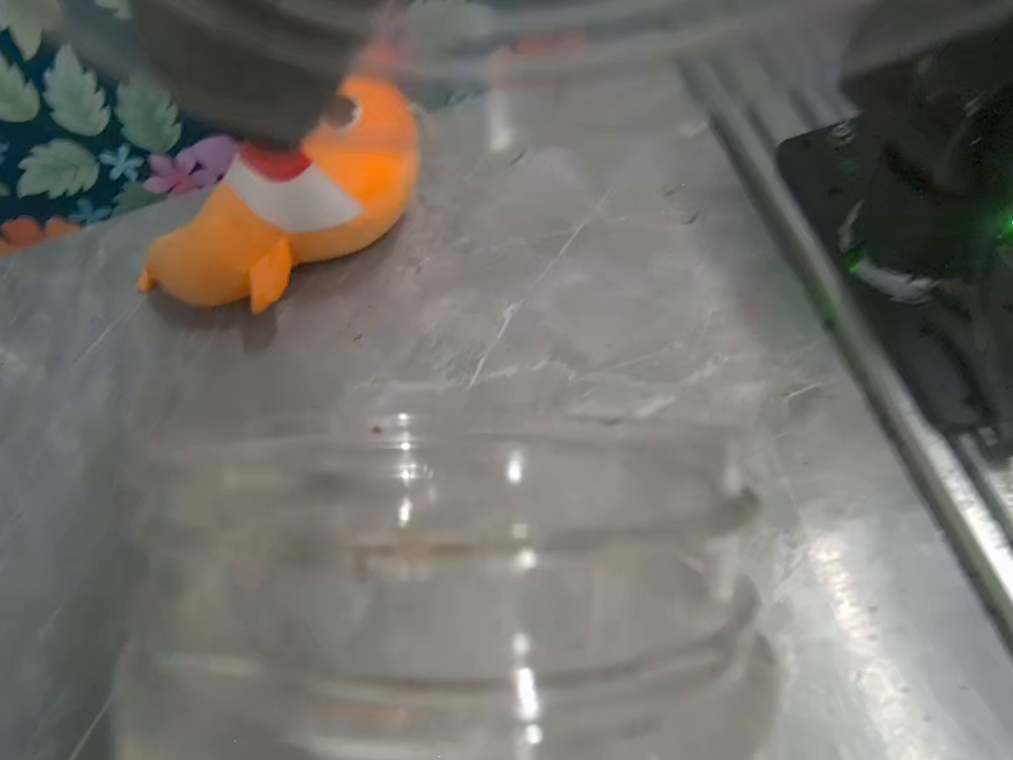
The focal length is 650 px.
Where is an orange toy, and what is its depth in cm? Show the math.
Position in the image: (293, 208)
Endpoints: (161, 287), (416, 127)
Size in the image = √((416 − 161)² + (287 − 127)²) = 301 px
True size ≈ 20.5 cm
Distance = focal length × true size / size in the image = 650 × 20.5 / 301 = 44.3 cm
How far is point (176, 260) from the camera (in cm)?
44.5
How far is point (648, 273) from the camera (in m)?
0.409
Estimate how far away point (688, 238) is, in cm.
41.6
